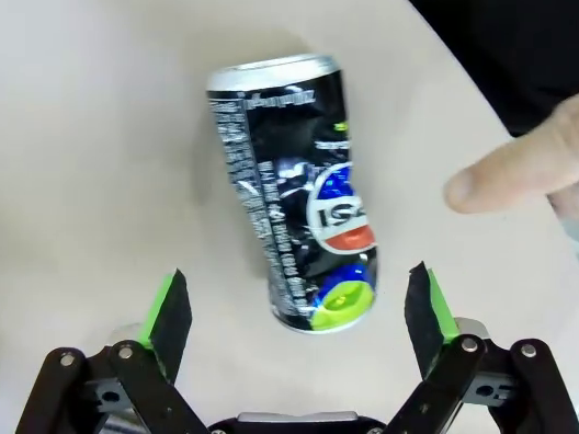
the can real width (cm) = 4.1
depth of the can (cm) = 14.3
